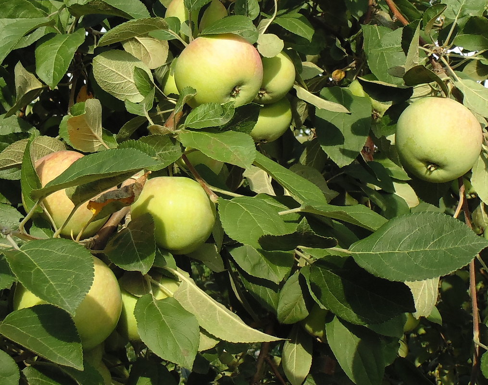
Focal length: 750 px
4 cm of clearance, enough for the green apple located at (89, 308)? No.
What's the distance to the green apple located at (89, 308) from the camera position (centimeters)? Along the camera's viewing axis, the green apple located at (89, 308) is 52.9 cm out.
